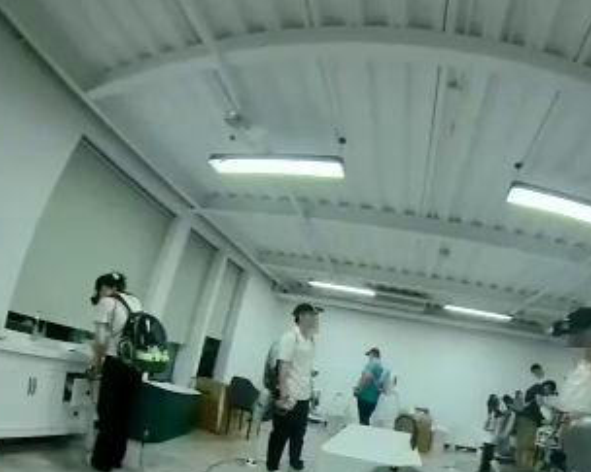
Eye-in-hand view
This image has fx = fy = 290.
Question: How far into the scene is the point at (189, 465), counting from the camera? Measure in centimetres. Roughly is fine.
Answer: 221 centimetres.

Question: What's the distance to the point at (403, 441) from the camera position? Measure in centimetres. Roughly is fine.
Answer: 210 centimetres.

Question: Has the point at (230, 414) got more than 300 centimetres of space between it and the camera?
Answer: Yes.

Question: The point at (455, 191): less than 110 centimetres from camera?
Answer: No.

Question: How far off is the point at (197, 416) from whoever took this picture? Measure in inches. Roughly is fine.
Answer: 137 inches.

